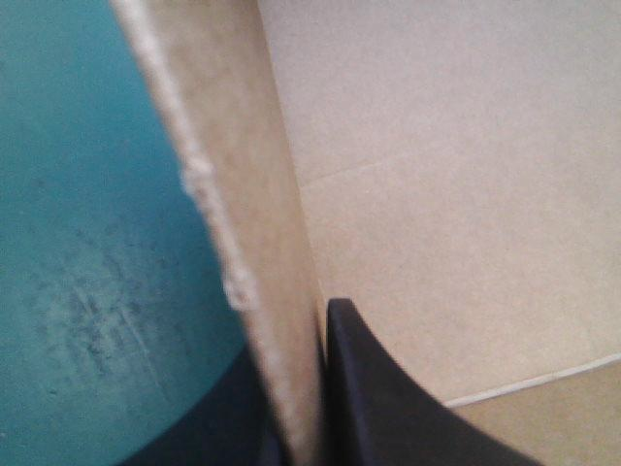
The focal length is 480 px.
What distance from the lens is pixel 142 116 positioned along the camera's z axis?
201 mm

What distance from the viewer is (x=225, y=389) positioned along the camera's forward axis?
0.08 metres

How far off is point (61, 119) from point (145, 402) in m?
0.13

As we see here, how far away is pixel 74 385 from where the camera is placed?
0.22 meters

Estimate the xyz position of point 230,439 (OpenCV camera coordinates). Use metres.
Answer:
(-0.010, 0.030, 0.064)

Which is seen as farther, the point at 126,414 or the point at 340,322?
the point at 126,414

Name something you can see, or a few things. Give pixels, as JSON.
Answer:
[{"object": "tray floor", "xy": [456, 194]}]

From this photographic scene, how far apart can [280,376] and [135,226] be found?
0.14m

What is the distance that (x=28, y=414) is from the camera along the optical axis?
217mm

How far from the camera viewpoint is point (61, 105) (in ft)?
0.66

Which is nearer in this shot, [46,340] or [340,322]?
[340,322]

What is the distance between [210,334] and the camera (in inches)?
8.43

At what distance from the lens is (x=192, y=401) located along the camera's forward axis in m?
0.22

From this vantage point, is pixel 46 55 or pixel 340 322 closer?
pixel 340 322

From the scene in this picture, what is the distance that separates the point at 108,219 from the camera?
0.21 m

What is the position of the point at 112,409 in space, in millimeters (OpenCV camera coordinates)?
(-87, 90, 218)

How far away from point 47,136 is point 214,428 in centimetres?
17.6

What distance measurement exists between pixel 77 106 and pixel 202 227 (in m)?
0.07
